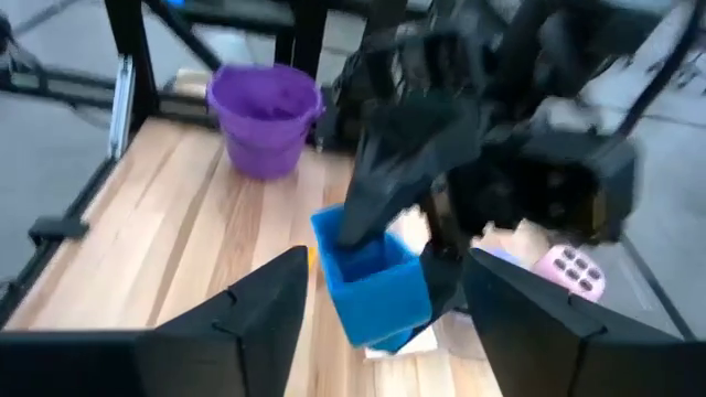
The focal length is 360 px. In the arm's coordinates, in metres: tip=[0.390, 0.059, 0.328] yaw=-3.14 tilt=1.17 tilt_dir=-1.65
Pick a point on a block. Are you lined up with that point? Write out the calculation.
Block: at (370, 280)
Spot straight below the gripper: (371, 297)
Gap right in the image: about -0.002 m
Gap up in the image: about 0.004 m
Image right, in the arm's axes = (cos(yaw), sin(yaw)) = (cos(-3.14), sin(-3.14)) = (-1.000, -0.002)
Image up, in the arm's axes = (-sin(yaw), cos(yaw)) = (0.002, -1.000)
Move = gap right * image right + gap up * image up = -0.002 * (-1.000, -0.002) + 0.004 * (0.002, -1.000) = (0.002, -0.004) m
New position = tip + move = (0.390, 0.059) + (0.002, -0.004) = (0.392, 0.055) m
Distance to move = sqrt(0.002^2 + (-0.004)^2) = 0.004 m
Lined up (within 0.02 m)? 0.004 < 0.02, so yes
